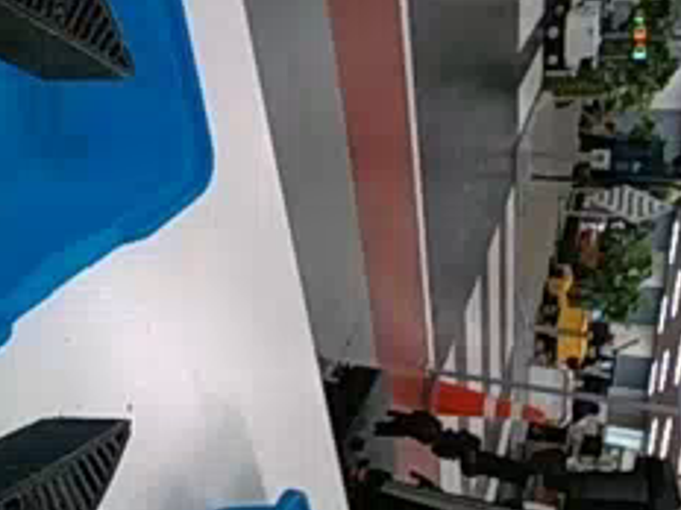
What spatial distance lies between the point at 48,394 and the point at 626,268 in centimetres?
1161.7

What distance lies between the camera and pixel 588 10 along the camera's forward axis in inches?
331.67

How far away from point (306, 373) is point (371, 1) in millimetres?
2527

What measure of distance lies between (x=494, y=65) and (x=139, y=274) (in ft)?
17.994

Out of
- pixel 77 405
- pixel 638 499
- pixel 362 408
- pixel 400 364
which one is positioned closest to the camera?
pixel 77 405

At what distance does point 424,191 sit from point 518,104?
3.479 m

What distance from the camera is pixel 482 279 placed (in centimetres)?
568.5

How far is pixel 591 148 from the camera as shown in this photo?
11.081 m

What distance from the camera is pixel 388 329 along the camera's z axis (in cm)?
346.7

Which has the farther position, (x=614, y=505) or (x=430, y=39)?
(x=430, y=39)

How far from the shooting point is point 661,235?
37.627 feet

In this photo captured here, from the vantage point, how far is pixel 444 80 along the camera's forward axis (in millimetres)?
4084

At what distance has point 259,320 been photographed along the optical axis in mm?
607

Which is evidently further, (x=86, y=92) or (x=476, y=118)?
(x=476, y=118)

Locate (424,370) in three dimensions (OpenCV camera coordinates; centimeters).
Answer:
(55.3, 76.4, 418.0)

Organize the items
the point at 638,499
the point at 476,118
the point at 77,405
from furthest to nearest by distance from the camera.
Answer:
the point at 476,118
the point at 638,499
the point at 77,405

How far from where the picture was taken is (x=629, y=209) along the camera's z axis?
36.568ft

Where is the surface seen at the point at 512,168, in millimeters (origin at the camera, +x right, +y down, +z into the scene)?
(1827, -923, 6693)

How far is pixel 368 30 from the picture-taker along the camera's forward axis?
9.462ft

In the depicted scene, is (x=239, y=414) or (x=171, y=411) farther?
(x=239, y=414)

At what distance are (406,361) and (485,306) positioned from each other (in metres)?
2.280

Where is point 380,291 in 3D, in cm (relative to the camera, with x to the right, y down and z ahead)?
(20.7, 19.0, 329.6)

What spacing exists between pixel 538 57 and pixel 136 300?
27.376 ft
